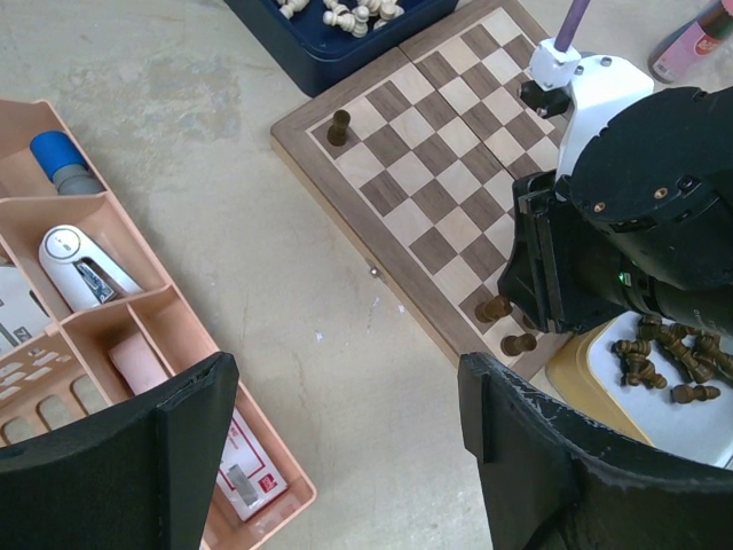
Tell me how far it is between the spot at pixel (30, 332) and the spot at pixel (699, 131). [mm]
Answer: 382 millimetres
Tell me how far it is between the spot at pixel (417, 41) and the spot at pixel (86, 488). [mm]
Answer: 451 millimetres
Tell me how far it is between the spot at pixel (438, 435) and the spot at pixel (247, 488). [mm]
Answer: 148 millimetres
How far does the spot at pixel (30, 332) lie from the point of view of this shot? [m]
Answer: 0.329 metres
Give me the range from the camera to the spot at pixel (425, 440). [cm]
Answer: 38.3 centimetres
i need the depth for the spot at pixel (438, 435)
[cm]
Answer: 38.6 centimetres
